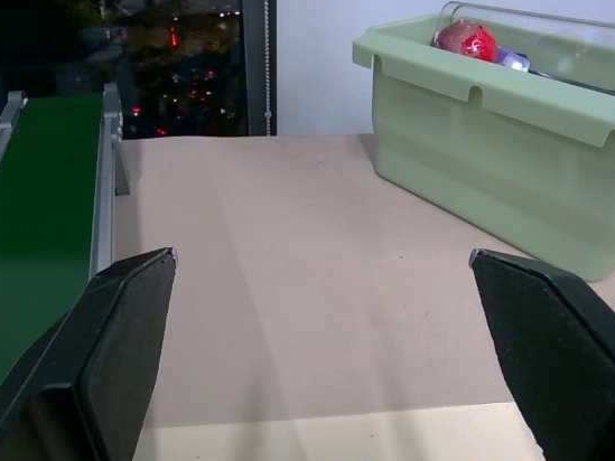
Need depth of the spot at pixel 344,423 from the camera. (in cm) Answer: Approximately 24.4 cm.
Distance of the spot at pixel 122,288 from the lens, in cm? Answer: Approximately 7.4 cm.
Calculate the distance from the spot at pixel 122,288 to the spot at pixel 247,57. (in cm) Answer: Approximately 75.3 cm.
What is the true 3D distance from the spot at pixel 220,257 to the spot at pixel 542,387, in cm? Answer: Approximately 30.3 cm.
Now determine: the spot at pixel 542,387 or the spot at pixel 597,263, which is farther from the camera? Answer: The spot at pixel 597,263.
depth check: the spot at pixel 220,257 vs the spot at pixel 247,57, which is farther Answer: The spot at pixel 247,57.
How far is the spot at pixel 548,256 from me, looking through this camera, in cm? Answer: Approximately 35.3 cm.
